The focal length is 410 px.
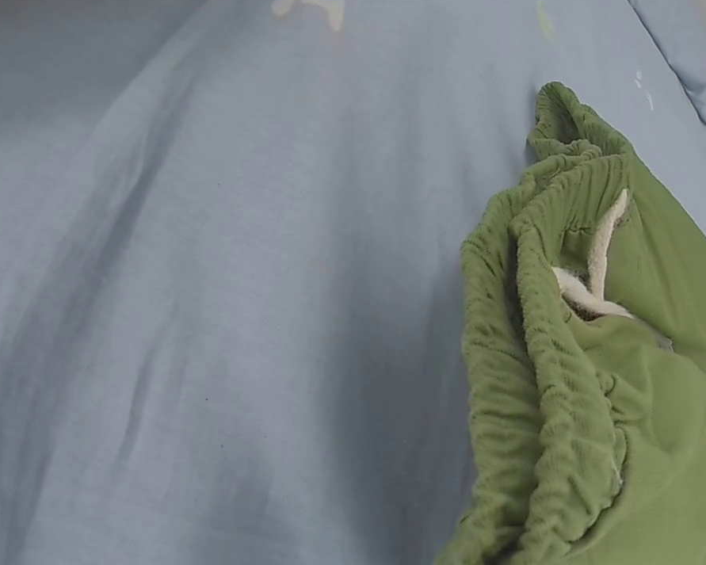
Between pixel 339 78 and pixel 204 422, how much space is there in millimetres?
133

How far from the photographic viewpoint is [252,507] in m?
0.109

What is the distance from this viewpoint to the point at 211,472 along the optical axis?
107 millimetres

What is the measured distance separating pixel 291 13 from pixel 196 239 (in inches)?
3.95

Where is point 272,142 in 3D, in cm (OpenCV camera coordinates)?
(-2.8, -4.7, 14.2)

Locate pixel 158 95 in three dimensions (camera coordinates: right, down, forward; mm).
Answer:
(-62, -59, 126)

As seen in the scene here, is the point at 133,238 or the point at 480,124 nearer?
the point at 133,238

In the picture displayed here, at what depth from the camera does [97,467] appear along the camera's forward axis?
94 mm

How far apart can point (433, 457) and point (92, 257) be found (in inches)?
5.06

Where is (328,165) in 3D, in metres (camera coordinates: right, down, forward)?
(-0.009, -0.042, 0.151)

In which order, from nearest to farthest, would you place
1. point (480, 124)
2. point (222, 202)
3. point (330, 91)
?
point (222, 202)
point (330, 91)
point (480, 124)

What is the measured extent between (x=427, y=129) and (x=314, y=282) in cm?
9.1

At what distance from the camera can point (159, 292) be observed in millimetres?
115

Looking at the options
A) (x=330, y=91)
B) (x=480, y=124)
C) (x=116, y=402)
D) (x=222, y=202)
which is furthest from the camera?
(x=480, y=124)

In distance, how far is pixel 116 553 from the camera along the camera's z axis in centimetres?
8.9

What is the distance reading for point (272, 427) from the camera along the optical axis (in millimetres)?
119

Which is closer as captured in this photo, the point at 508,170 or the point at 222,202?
the point at 222,202

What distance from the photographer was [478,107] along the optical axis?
0.669 feet

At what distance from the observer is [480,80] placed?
0.211 meters

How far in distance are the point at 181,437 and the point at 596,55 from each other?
0.425 metres

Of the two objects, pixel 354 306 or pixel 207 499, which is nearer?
pixel 207 499

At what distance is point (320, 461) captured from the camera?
123 mm

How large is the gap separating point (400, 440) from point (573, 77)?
0.300 m
